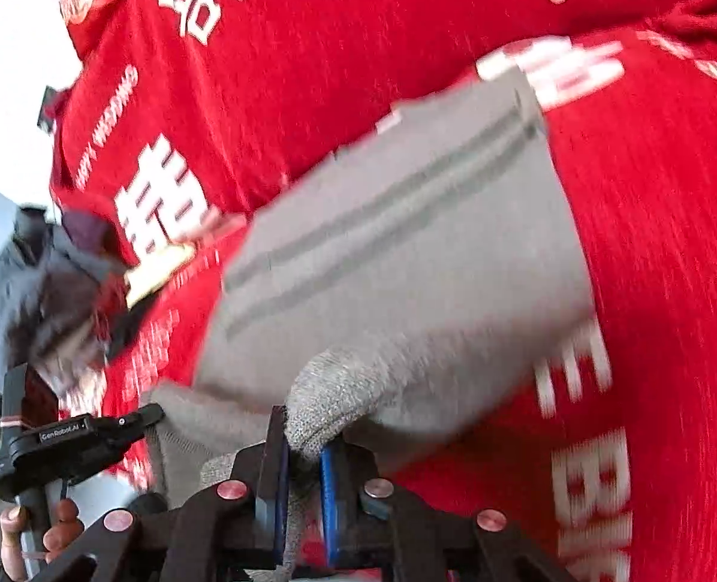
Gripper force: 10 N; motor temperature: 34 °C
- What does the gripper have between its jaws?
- Grey knitted fabric
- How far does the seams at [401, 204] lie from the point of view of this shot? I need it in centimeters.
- 29.6 centimeters
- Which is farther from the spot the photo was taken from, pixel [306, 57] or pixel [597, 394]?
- pixel [306, 57]
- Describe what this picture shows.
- A black gripper pinches a piece of grey fabric over red bedding with white lettering, while a hand holds a second gripper at the left and clothes are piled in the background.
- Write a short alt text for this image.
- Two black grippers handling a grey garment on red printed bedding.
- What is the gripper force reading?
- 10 N
